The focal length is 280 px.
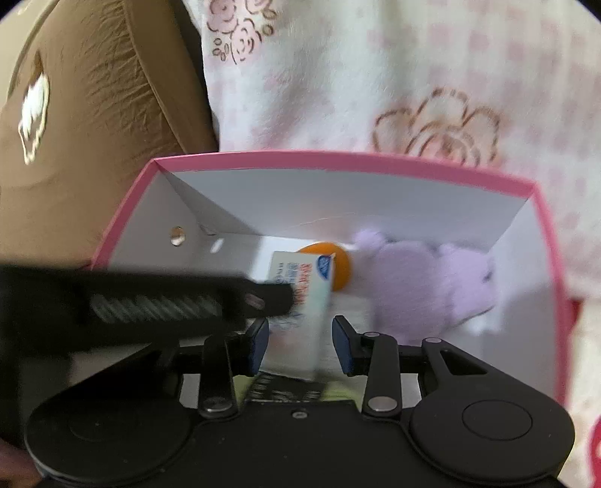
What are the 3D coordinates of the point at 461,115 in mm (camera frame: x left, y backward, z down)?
(-107, -143, -95)

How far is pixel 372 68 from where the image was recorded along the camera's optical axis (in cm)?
14.1

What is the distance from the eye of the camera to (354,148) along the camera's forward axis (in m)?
0.179

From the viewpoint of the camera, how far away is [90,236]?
0.864 feet

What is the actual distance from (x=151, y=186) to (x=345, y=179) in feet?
0.492

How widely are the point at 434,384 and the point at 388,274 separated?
0.135 m

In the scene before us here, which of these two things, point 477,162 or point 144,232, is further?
point 144,232

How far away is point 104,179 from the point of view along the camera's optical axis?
219mm

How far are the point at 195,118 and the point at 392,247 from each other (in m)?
0.210

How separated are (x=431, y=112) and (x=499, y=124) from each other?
0.051 metres

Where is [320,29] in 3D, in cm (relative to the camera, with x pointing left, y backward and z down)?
(-1.3, -12.9, -14.3)

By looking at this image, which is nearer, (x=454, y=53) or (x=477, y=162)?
(x=454, y=53)

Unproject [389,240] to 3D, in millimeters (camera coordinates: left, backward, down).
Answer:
(-73, -216, -16)

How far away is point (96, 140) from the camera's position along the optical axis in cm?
19.3

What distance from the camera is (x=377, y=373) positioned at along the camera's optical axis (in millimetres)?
71

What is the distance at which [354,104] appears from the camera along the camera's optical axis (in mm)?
161

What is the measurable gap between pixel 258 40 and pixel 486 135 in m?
0.165

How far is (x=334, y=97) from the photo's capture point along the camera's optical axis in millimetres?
164

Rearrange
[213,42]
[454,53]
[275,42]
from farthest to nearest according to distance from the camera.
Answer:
[213,42] → [275,42] → [454,53]

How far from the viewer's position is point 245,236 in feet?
0.892

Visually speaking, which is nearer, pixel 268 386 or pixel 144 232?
pixel 268 386

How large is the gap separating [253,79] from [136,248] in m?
0.154

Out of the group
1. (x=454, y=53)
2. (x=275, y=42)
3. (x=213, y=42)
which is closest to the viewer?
(x=454, y=53)
